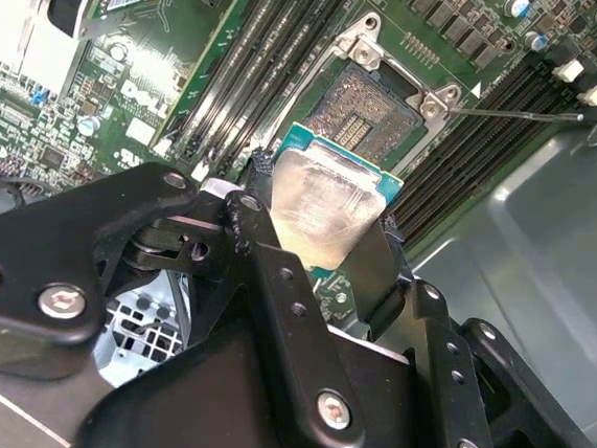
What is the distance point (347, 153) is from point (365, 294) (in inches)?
1.86

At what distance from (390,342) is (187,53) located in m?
0.171

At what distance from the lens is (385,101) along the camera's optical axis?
0.216 m

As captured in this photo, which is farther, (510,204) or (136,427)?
(510,204)

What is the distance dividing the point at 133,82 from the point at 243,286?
0.554ft

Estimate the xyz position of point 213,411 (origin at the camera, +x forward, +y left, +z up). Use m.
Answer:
(0.059, 0.012, -0.027)

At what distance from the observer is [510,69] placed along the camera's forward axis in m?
0.210

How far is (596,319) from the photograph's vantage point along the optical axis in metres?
0.165

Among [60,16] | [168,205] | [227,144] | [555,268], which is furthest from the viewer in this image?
[227,144]

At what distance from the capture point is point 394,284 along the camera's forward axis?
12.5 cm

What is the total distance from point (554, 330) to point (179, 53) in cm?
21.5

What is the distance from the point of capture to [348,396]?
0.215 feet

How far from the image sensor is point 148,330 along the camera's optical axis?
1.004 feet

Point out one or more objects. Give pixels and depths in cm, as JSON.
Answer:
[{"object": "cpu", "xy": [319, 193], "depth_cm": 14.3}]

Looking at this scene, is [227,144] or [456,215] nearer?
[227,144]

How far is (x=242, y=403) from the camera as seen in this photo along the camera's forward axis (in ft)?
0.205

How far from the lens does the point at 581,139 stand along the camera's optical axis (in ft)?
0.715

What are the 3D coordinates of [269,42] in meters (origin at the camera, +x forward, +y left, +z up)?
(0.201, 0.014, 0.087)
